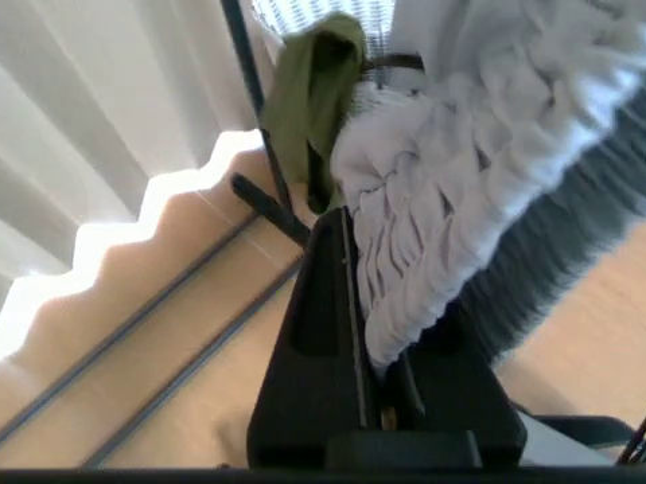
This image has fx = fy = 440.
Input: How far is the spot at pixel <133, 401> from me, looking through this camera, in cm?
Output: About 79.9 centimeters
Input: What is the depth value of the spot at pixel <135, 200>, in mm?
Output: About 945 millimeters
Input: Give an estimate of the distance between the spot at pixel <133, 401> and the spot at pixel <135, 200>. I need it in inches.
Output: About 16.2 inches
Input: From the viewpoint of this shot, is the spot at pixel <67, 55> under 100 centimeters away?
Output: Yes
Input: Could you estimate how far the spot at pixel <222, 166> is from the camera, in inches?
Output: About 40.7 inches
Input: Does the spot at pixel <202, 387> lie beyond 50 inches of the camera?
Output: No
